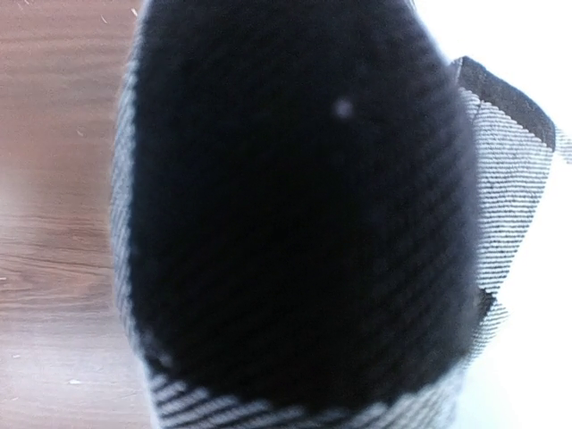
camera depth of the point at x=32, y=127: 192 millimetres.
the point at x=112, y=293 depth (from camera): 219 millimetres.
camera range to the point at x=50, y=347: 190 millimetres.
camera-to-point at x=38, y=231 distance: 194 millimetres.
